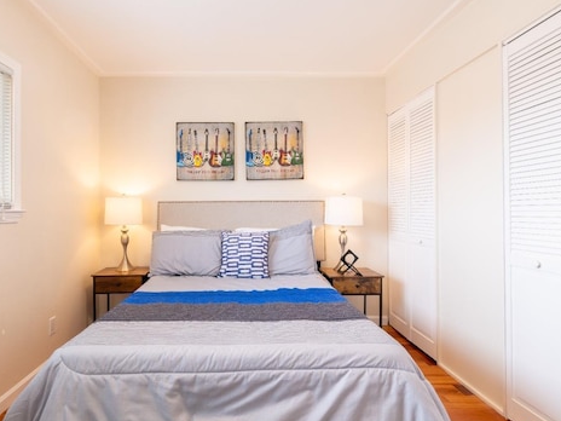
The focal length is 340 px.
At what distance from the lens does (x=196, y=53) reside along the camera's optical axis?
298 cm

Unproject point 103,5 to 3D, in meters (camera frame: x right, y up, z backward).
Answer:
(-1.21, 1.39, -2.20)

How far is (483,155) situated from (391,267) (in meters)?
1.58

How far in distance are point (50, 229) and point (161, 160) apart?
4.27ft

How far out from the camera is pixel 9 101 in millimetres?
1990

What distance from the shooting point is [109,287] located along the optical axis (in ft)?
9.61

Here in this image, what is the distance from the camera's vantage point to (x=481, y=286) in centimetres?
241

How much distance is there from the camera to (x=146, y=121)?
3.39 metres

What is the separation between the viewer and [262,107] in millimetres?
3543

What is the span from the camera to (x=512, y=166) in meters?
2.16

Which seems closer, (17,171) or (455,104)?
(17,171)

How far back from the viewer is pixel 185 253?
2.89 metres

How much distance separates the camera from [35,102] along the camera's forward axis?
2243 mm

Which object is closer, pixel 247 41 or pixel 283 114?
pixel 247 41

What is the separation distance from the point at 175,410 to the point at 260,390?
1.13 ft

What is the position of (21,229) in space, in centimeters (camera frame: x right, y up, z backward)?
(-171, -12, -209)

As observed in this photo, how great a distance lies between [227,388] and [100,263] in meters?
2.56

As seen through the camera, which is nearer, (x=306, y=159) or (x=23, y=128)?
(x=23, y=128)

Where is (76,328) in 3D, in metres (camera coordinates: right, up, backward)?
(-1.83, -1.06, -2.91)

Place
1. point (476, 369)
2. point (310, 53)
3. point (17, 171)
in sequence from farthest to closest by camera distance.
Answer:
point (310, 53) → point (476, 369) → point (17, 171)

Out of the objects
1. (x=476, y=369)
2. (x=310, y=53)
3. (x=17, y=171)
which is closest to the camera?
(x=17, y=171)

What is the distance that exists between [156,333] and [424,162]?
2.51m

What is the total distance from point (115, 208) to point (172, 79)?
56.7 inches
